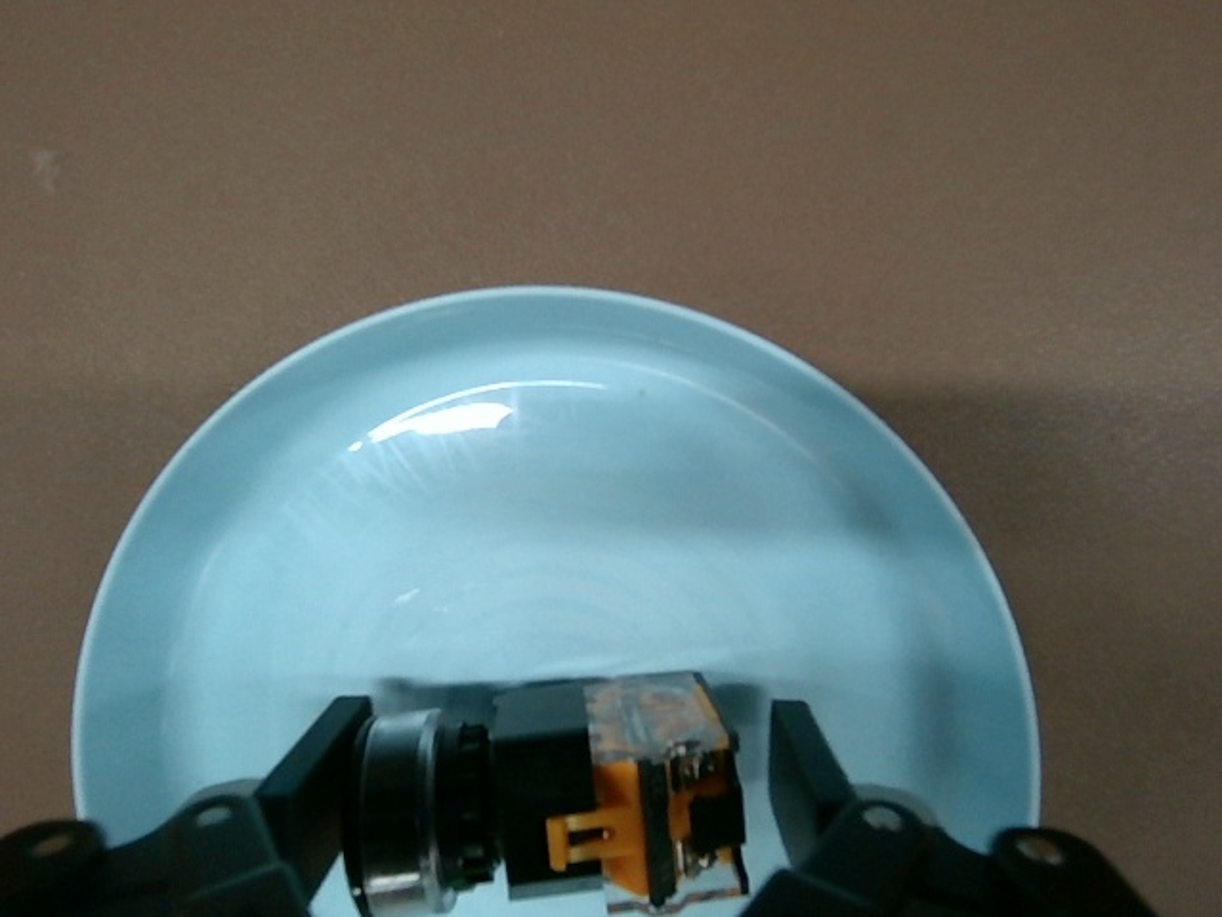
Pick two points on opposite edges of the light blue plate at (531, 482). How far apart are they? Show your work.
Physical size ≈ 16.8 cm
Edges: (118, 548), (1006, 609)
Size in pixels = √((1006 - 118)² + (609 - 548)²) = 890 px
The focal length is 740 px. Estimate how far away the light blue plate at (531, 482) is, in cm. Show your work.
Depth = focal length · physical size / size in pixels = 740 · 16.8 / 890 = 14.0 cm
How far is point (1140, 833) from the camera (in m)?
0.153
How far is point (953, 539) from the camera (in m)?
0.135
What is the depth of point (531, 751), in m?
0.126
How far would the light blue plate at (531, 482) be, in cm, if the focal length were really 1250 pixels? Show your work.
Depth = focal length · physical size / size in pixels = 1250 · 16.8 / 890 = 23.6 cm
